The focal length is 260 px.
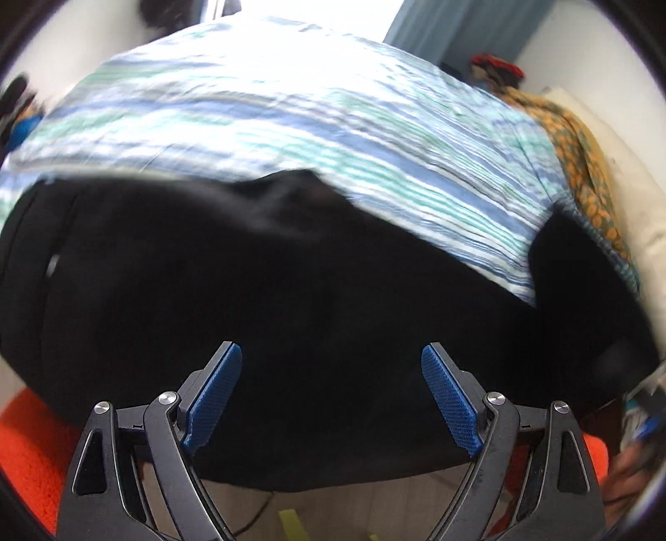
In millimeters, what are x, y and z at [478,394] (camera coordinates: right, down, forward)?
(53, 44, 73)

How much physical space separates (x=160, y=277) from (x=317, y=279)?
0.126m

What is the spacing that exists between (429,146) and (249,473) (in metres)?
0.542

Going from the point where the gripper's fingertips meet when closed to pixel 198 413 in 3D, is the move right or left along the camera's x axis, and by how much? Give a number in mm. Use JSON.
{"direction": "left", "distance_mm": 44}

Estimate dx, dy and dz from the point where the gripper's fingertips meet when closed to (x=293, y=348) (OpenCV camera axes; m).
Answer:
(-0.027, 0.020, 0.043)

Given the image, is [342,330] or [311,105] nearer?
[342,330]

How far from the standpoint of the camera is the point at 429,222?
30.3cm

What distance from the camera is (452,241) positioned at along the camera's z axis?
0.972 ft

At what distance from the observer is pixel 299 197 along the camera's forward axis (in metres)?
0.236

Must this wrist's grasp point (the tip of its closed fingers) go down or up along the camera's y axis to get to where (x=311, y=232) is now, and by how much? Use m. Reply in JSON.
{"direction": "up", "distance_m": 0.068}

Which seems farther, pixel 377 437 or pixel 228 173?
pixel 228 173

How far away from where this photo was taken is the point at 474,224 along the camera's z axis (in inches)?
13.34

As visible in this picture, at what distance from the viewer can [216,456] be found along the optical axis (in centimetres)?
12.2

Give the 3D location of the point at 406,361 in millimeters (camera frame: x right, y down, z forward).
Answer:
(63, 76, 200)

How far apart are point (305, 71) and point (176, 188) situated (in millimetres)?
499

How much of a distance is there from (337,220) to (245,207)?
0.086 m

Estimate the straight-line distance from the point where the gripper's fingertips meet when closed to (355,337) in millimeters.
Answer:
69

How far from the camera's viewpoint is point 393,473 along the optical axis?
15.3 centimetres

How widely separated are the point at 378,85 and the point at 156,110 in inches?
22.06

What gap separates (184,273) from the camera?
17.0 centimetres

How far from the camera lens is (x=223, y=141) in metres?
0.276

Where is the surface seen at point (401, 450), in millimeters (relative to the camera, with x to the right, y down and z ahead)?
(56, 145, 164)

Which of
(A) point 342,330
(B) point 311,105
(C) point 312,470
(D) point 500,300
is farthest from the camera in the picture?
(B) point 311,105

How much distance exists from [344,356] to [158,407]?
0.141 meters

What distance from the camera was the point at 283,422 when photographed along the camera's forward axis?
0.148m

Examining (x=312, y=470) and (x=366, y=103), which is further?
(x=366, y=103)

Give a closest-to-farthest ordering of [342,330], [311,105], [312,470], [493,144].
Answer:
[312,470] → [342,330] → [311,105] → [493,144]
